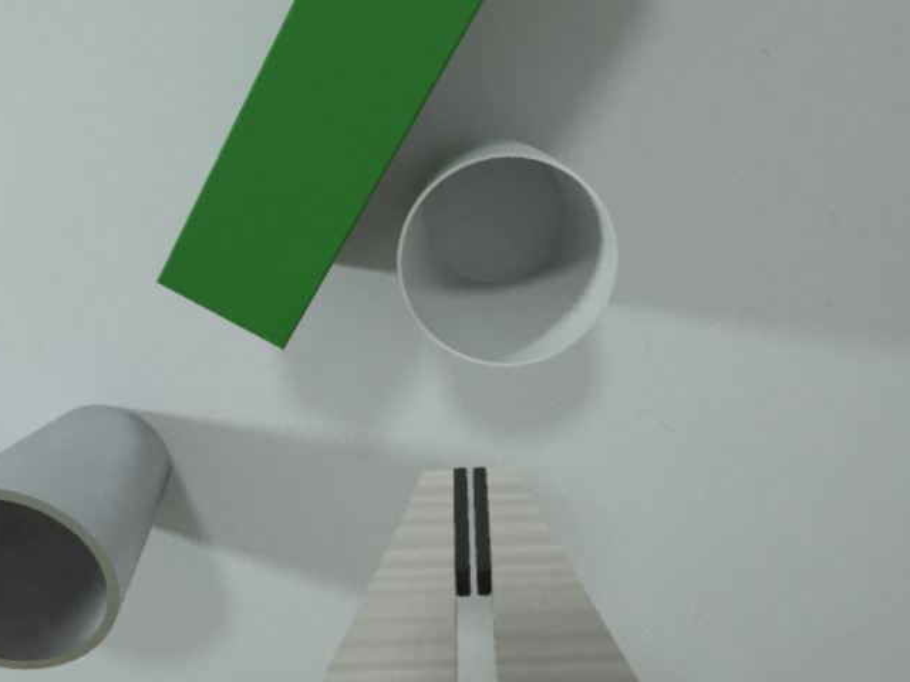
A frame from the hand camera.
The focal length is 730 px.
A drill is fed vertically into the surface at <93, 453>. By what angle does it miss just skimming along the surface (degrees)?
8 degrees
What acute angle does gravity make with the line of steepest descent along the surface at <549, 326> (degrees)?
2 degrees
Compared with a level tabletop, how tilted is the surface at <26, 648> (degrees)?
83 degrees
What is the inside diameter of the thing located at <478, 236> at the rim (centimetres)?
7 centimeters
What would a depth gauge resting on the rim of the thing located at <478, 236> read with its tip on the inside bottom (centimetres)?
8 centimeters
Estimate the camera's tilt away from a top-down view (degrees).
22 degrees
